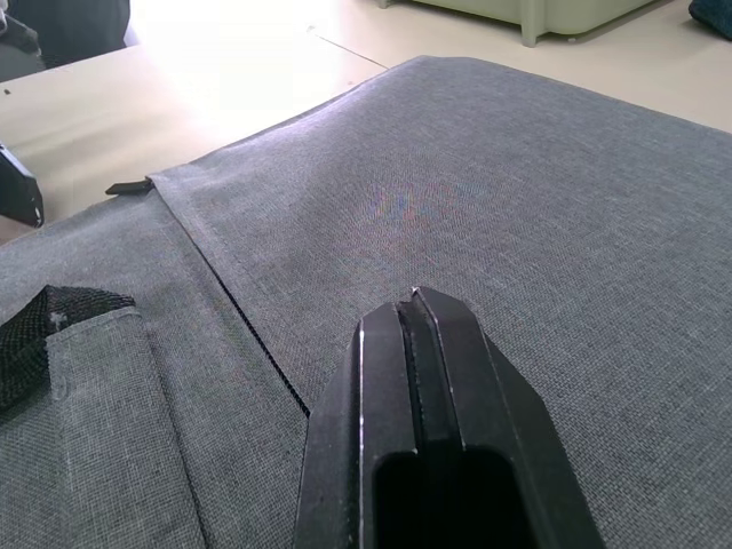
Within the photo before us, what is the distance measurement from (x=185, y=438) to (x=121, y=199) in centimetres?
15.2

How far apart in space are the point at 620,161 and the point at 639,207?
1.11 inches

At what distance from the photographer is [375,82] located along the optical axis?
0.250 meters

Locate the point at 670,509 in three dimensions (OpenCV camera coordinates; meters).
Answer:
(0.051, 0.040, 0.075)

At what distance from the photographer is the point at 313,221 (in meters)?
0.154

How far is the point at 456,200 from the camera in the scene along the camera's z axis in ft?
0.494

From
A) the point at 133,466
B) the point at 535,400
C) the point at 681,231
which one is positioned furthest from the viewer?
the point at 681,231

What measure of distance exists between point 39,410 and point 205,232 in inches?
2.95

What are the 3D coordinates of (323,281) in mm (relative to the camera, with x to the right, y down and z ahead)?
(-13, 3, 129)

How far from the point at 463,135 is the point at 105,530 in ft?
0.560

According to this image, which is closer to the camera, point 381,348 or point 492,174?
point 381,348

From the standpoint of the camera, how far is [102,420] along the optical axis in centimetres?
10.0

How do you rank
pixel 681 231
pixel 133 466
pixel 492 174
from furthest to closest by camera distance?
pixel 492 174 → pixel 681 231 → pixel 133 466

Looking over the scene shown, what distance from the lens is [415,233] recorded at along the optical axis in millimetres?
140

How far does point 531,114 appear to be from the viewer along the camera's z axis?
0.626 feet

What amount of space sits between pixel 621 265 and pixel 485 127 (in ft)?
0.302

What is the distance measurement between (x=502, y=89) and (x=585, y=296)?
5.41 inches

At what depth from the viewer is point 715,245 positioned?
0.398 feet

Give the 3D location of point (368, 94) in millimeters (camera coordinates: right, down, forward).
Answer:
(1, -90, 225)

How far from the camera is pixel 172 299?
0.136m

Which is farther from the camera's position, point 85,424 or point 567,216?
point 567,216

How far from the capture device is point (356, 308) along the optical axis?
0.387ft

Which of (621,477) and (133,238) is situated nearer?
(621,477)
